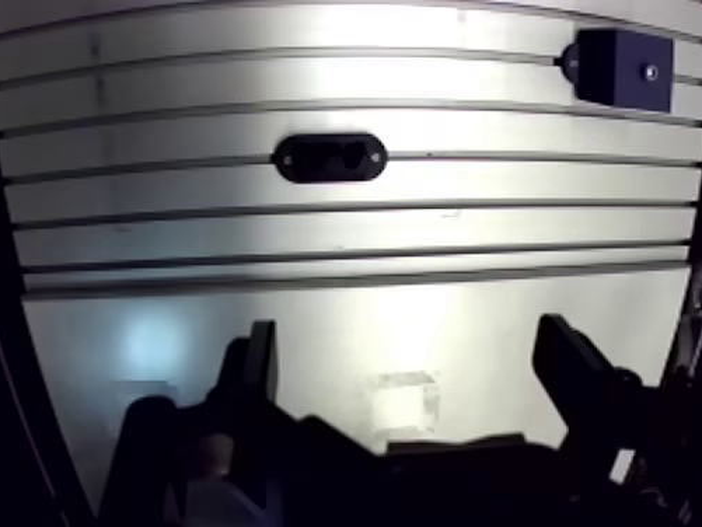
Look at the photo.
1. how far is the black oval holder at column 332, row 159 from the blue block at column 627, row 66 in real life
about 0.293 m
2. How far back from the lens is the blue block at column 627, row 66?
about 0.428 m
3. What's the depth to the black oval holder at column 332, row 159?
about 0.480 m
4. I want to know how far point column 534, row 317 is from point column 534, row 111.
about 0.229 m
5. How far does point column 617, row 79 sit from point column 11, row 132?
about 0.588 m
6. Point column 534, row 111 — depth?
about 0.511 m
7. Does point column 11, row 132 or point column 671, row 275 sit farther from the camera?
point column 671, row 275
